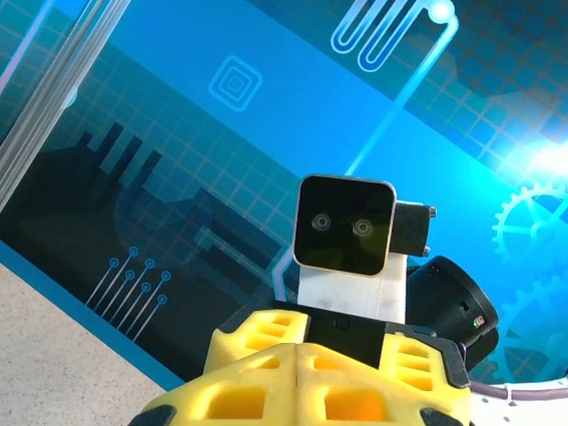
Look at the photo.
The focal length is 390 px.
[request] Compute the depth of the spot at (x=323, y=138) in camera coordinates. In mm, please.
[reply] About 650 millimetres from the camera.
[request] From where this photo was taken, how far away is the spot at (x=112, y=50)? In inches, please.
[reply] The spot at (x=112, y=50) sits about 27.3 inches away.
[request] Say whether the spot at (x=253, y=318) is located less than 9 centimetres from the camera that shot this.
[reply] No
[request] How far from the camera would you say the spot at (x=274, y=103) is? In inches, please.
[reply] Depth: 25.9 inches.
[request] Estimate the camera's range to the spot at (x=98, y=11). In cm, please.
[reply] Around 66.4 centimetres.
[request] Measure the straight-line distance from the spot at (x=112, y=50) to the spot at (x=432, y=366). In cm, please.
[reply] Somewhere around 75.1 centimetres.
